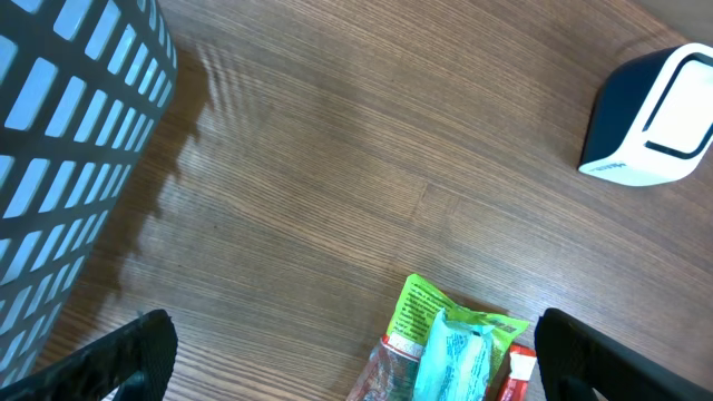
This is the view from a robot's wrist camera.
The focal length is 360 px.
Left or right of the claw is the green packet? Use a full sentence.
With the gripper as reference, the green packet sits to the right.
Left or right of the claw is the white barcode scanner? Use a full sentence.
With the gripper as reference, the white barcode scanner sits to the right.
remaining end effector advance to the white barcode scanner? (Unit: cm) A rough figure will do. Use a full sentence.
Measured along the approach axis, the fingertips are short of the white barcode scanner by 25 cm.
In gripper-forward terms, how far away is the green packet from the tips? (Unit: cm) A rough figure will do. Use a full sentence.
Along where the gripper points, the separation between its tips and the green packet is 19 cm.
